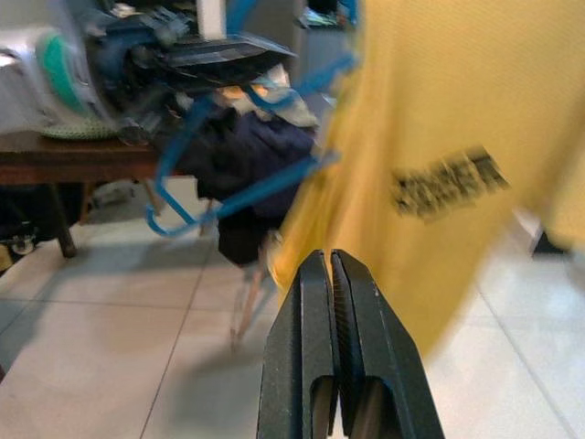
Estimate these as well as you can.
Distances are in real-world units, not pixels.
Question: What is the direct line distance between pixel column 88, row 404 and pixel column 20, row 390?
Answer: I get 17.1 cm.

Question: What distance is pixel column 63, row 382 from the camera at?
Answer: Looks like 91.0 cm.

Question: Compute the depth of pixel column 429, row 172 in camera coordinates.
Answer: I'd estimate 25.3 cm.

Question: What's the range from the camera to pixel column 88, row 404?
Answer: Pixel column 88, row 404 sits about 87.7 cm away.

Question: What's farther from the viewpoint: pixel column 311, row 373 or pixel column 127, row 410?
Answer: Pixel column 127, row 410 lies farther out.

